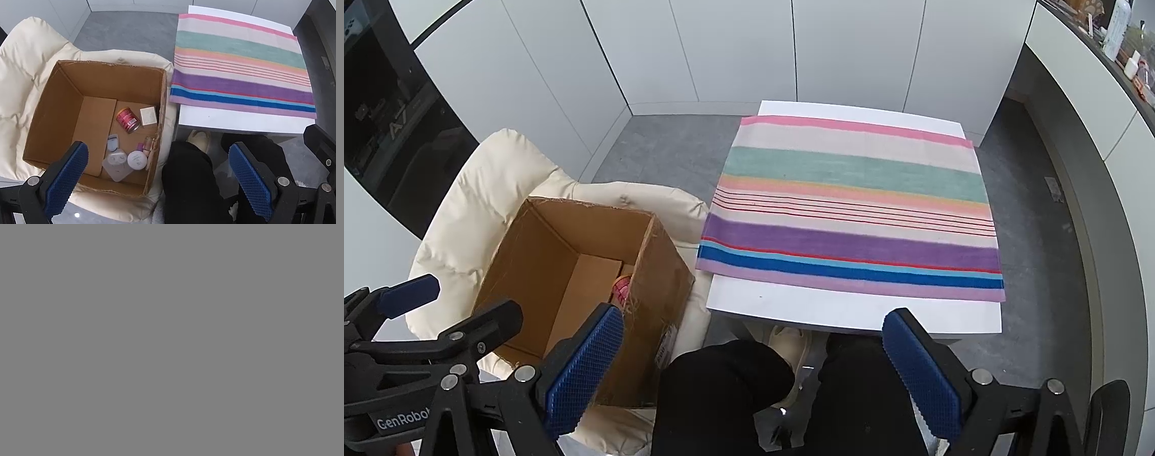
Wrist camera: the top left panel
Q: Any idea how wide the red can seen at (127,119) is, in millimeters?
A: approx. 73 mm
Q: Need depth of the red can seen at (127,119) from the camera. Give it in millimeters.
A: approx. 508 mm
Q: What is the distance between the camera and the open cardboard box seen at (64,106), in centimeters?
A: approx. 47.9 cm
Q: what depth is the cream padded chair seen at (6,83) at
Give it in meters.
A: approx. 0.383 m
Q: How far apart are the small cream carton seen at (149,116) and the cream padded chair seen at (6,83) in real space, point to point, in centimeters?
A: approx. 45.3 cm
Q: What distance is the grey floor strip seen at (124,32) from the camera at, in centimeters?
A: approx. 127.5 cm
